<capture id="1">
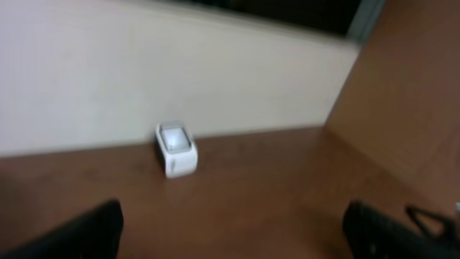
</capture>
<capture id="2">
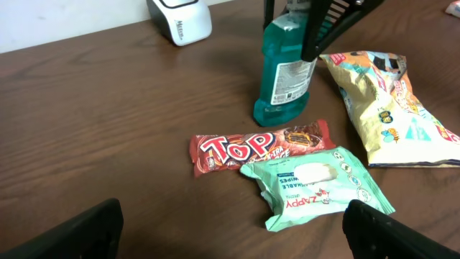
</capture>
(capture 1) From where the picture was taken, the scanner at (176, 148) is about 60 centimeters away.
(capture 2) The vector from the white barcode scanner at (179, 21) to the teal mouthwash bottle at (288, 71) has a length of 26 centimeters.
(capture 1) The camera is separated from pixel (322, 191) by 71 centimeters.
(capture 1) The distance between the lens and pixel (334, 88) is 101 centimeters.
